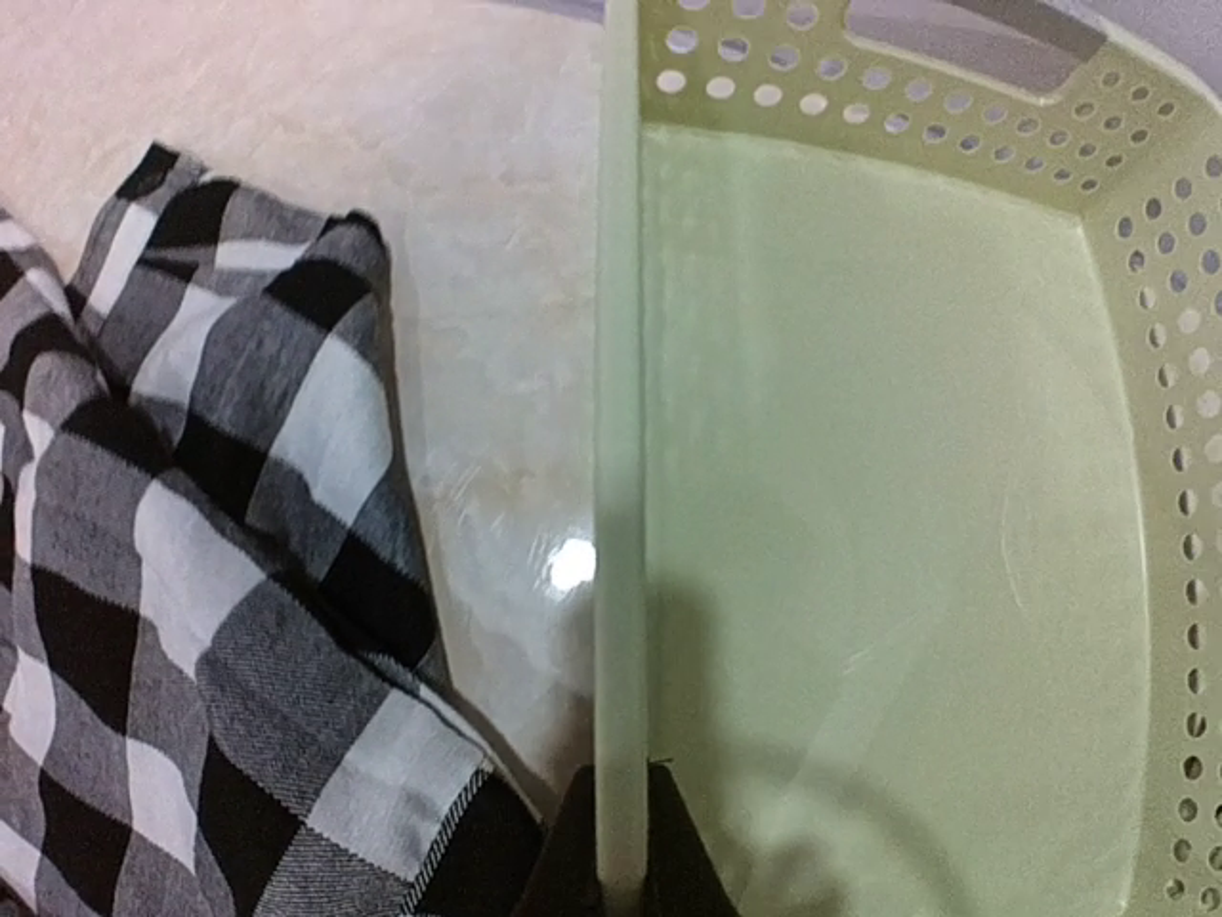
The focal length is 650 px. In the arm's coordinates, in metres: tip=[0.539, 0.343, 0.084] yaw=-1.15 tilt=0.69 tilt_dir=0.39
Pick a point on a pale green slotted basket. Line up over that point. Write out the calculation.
Pale green slotted basket: pixel (909, 291)
Going straight down, the gripper lands at: (615, 740)
Error right in the image ≈ 0.089 m
Error up in the image ≈ 0.117 m
Image right, in the arm's axes = (cos(yaw), sin(yaw)) = (cos(-1.15), sin(-1.15)) = (0.408, -0.913)
Image up, in the arm's axes = (-sin(yaw), cos(yaw)) = (0.913, 0.408)
Move = error right × image right + error up × image up = 0.089 × (0.408, -0.913) + 0.117 × (0.913, 0.408) = (0.143, -0.034) m
New position = tip + move = (0.539, 0.343) + (0.143, -0.034) = (0.682, 0.309) m
Distance to move = √(0.143² + (-0.034)²) = 0.147 m
Lined up before moving (within 0.02 m)? 0.147 ≥ 0.02, so no
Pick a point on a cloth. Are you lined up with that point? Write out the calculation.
Cloth: pixel (235, 740)
Going straight down, the gripper lands at: (615, 740)
Error right in the image ≈ -0.083 m
Error up in the image ≈ -0.002 m
Image right, in the arm's axes = (cos(yaw), sin(yaw)) = (cos(-1.15), sin(-1.15)) = (0.408, -0.913)
Image up, in the arm's axes = (-sin(yaw), cos(yaw)) = (0.913, 0.408)
Move = error right × image right + error up × image up = -0.083 × (0.408, -0.913) + (-0.002) × (0.913, 0.408) = (-0.036, 0.075) m
New position = tip + move = (0.539, 0.343) + (-0.036, 0.075) = (0.503, 0.418) m
Distance to move = √((-0.036)² + 0.075²) = 0.083 m
Lined up (within 0.02 m)? 0.083 ≥ 0.02, so no
